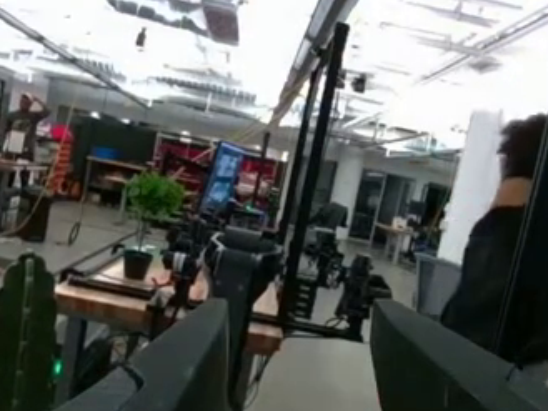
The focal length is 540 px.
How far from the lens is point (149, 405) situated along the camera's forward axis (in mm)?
62

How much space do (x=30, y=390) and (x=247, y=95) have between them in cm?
506.5

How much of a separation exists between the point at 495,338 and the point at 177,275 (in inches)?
51.72

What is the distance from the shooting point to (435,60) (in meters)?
5.20

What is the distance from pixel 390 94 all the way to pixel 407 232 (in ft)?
4.44

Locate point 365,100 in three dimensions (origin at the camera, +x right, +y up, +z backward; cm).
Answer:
(89.0, 101.8, -535.1)

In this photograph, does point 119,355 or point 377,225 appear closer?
point 119,355

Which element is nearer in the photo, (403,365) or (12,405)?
(403,365)

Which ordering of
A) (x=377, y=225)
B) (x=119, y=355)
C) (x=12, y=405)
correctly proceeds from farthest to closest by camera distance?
1. (x=377, y=225)
2. (x=119, y=355)
3. (x=12, y=405)

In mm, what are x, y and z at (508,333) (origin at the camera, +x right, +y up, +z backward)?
(310, -170, -711)

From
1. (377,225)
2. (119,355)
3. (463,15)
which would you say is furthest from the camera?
(377,225)

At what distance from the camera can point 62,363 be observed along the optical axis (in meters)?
1.90

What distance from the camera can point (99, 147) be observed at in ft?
18.00

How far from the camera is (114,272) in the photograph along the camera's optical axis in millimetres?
2119

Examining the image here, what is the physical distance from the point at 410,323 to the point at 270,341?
65.11 inches

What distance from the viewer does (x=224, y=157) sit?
10.948ft

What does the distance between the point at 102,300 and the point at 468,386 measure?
180.6 centimetres

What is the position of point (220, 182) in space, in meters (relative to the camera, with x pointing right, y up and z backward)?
(-0.329, 0.139, -3.314)

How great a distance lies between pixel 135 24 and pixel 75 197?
1828mm

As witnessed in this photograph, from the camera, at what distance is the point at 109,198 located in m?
5.52

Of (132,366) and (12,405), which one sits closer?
(132,366)

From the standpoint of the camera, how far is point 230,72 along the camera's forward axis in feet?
17.76

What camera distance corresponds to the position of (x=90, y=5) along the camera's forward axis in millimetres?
5261
